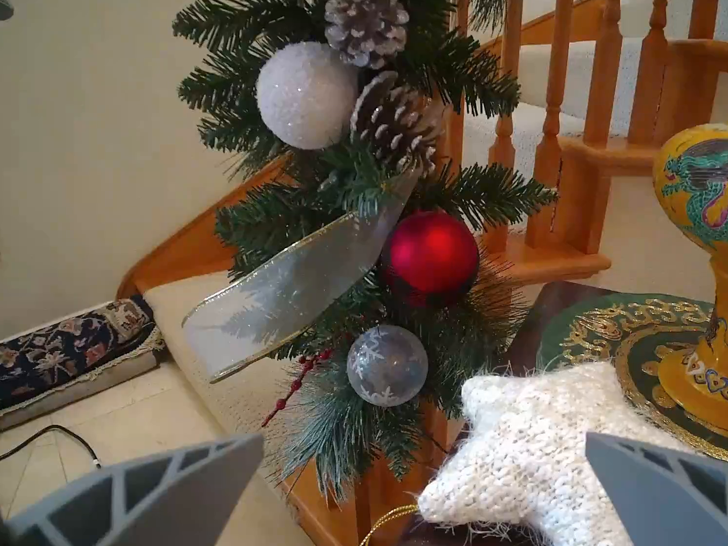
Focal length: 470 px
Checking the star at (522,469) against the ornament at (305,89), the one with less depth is the star.
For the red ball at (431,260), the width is 8 cm.
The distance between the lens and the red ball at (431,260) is 36 cm.
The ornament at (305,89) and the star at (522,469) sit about 25 cm from each other.
